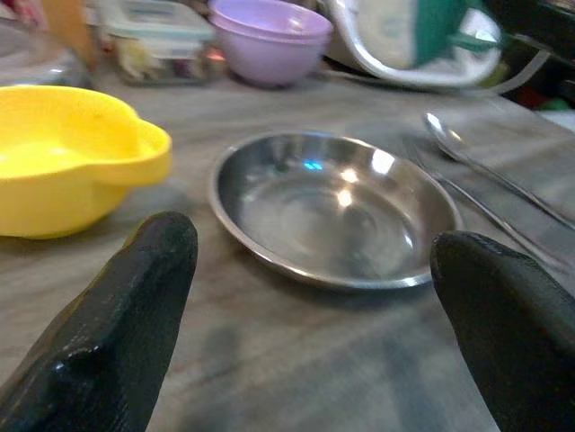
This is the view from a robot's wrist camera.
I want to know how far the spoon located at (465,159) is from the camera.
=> 36.8cm
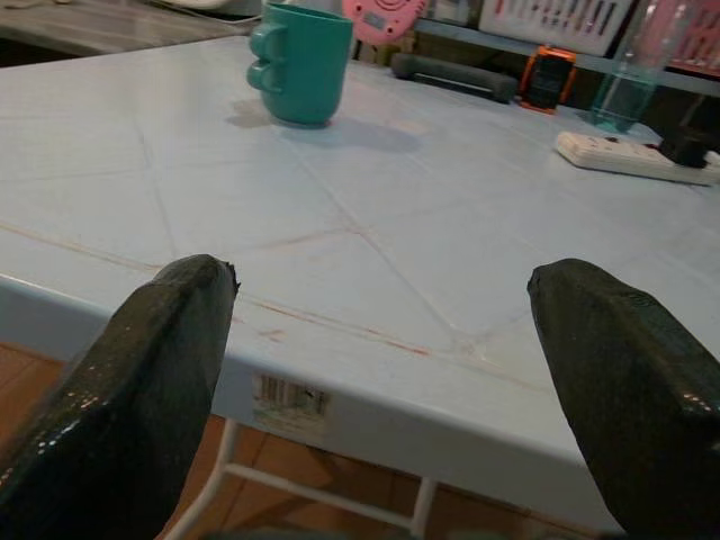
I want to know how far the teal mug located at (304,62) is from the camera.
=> 39.1cm
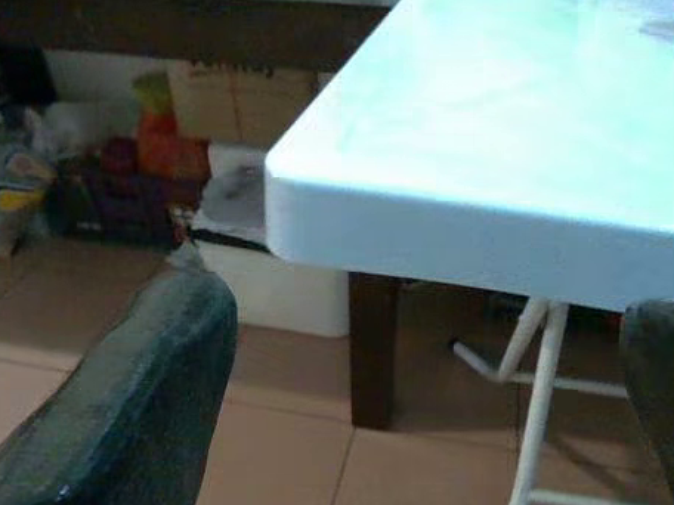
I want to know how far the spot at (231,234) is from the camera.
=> 111.5cm
